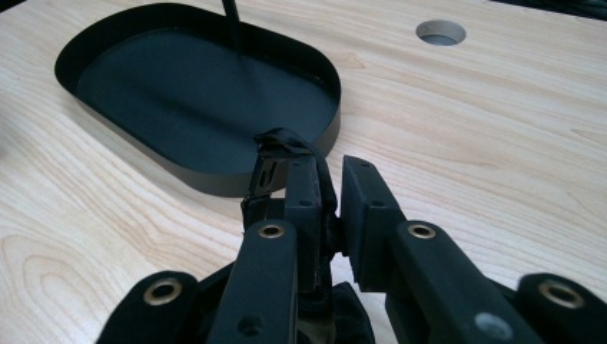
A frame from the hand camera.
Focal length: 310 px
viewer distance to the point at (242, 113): 27.0 centimetres
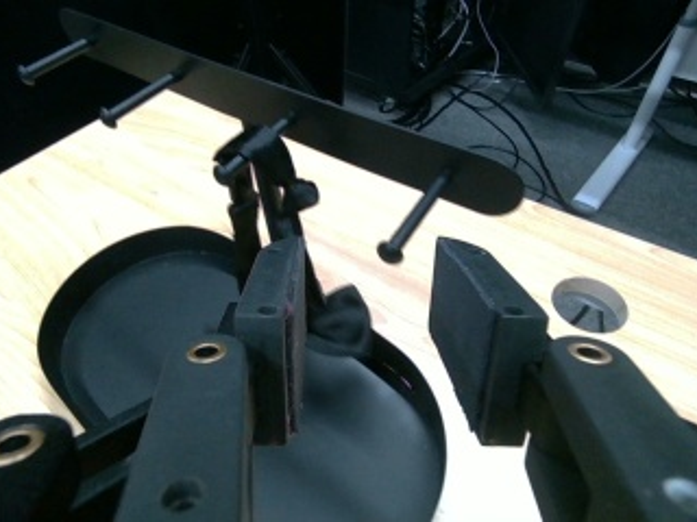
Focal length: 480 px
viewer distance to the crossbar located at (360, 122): 16.7 centimetres
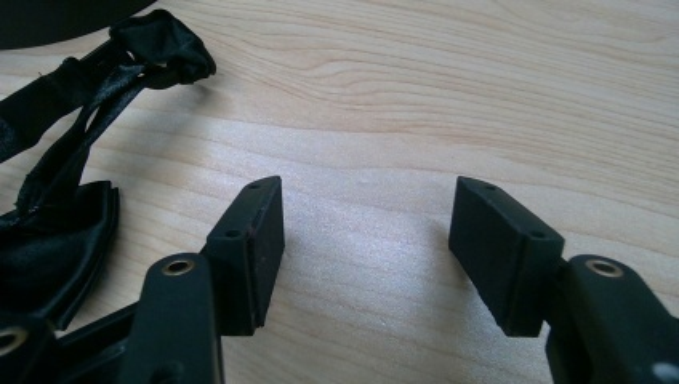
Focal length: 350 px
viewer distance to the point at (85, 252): 9.8 centimetres
